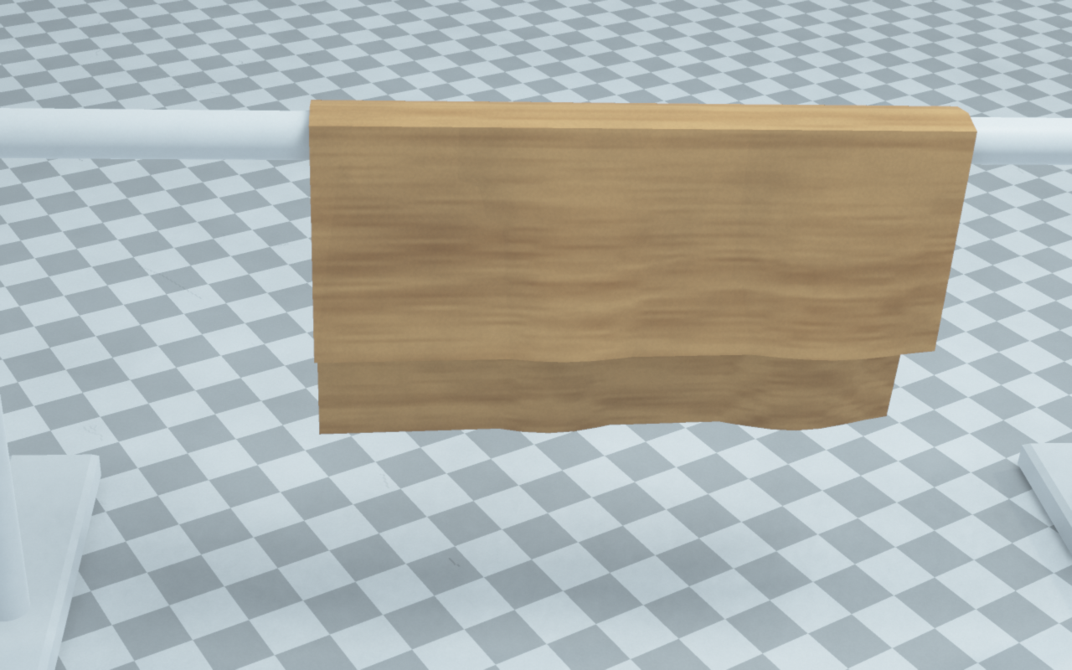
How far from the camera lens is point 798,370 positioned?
471 millimetres

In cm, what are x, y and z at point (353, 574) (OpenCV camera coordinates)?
(-5.8, 7.6, 51.6)

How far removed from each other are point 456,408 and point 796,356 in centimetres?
9.9

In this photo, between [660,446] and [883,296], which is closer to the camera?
[883,296]

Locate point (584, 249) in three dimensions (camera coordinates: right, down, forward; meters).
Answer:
(0.012, -0.022, 0.421)

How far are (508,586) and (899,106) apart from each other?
7.69 inches

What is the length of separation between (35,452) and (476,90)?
377 mm

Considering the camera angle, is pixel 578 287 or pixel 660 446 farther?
pixel 660 446

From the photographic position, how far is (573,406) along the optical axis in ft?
1.545

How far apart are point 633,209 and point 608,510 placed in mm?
163

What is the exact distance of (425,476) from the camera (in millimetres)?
564

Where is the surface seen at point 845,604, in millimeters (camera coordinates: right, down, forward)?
(98, 86, 516)

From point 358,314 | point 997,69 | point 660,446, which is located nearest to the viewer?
point 358,314

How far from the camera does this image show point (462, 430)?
58.9 centimetres

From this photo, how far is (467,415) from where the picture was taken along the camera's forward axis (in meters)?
0.471

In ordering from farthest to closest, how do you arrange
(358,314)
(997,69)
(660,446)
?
(997,69), (660,446), (358,314)

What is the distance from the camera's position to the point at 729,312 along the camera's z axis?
436mm

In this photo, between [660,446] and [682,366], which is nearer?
[682,366]

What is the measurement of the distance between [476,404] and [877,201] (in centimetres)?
12.8

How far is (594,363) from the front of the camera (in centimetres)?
46.5

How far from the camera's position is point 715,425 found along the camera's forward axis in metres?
0.600

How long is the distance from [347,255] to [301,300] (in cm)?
25.4

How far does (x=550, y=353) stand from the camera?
433mm
